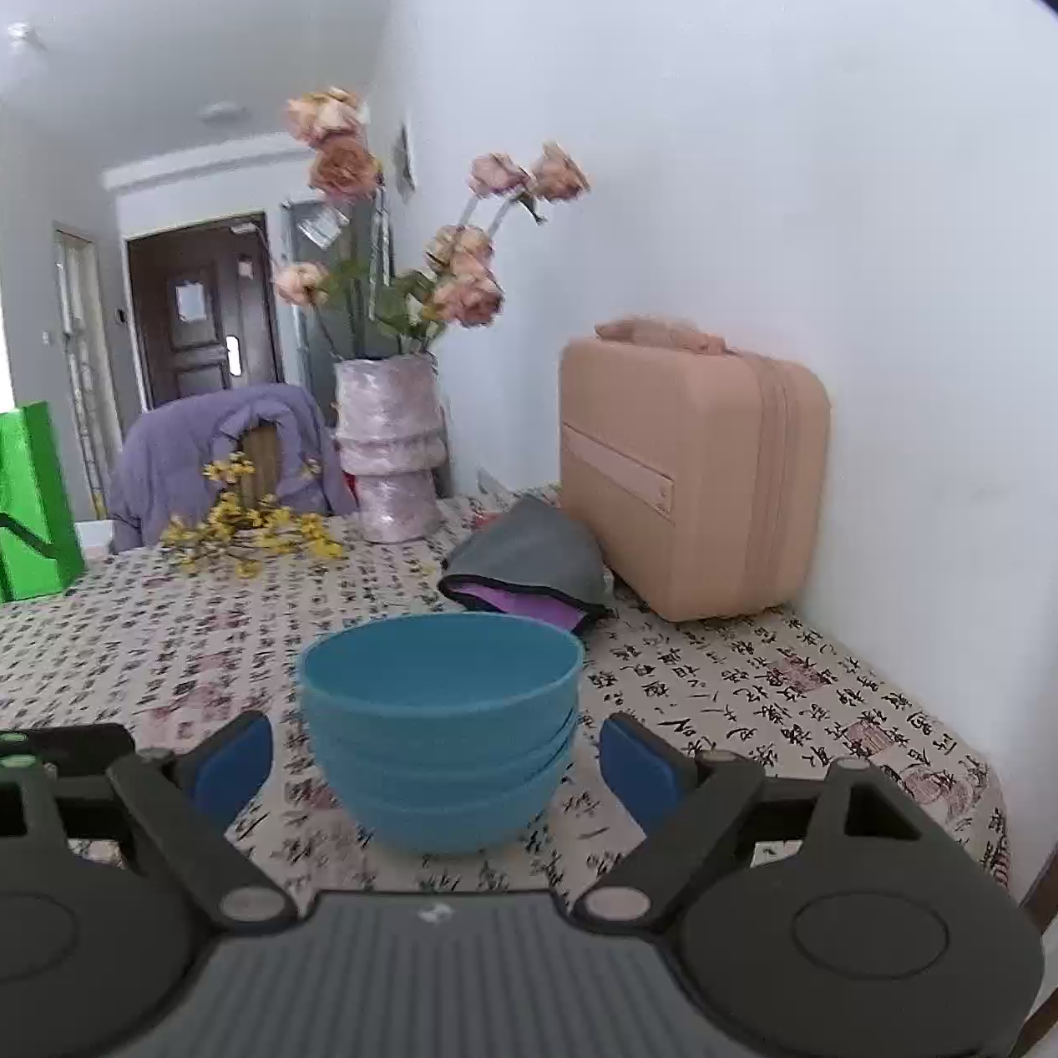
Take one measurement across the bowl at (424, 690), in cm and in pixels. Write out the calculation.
Actual size ≈ 12.7 cm
Edge pixels: (301, 691), (577, 691)
Size in the image = 577 - 301 = 276 px
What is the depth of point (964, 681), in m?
0.323
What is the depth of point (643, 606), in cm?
57.5
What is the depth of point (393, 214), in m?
2.628
